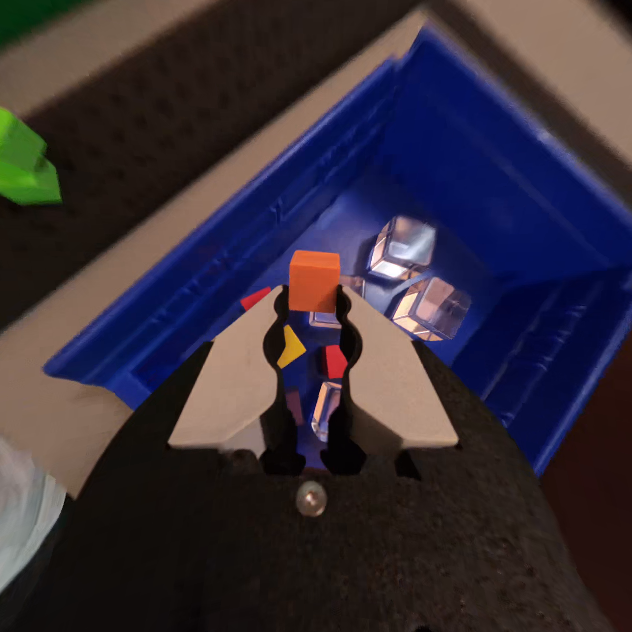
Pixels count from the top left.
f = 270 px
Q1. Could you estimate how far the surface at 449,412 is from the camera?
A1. roughly 7.0 centimeters

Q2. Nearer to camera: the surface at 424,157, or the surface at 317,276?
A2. the surface at 317,276

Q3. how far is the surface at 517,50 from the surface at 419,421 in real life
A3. roughly 45.8 centimeters

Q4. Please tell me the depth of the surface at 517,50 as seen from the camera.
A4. roughly 30.5 centimeters

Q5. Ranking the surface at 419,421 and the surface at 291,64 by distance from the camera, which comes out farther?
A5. the surface at 291,64

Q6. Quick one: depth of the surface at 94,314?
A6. roughly 21.0 centimeters

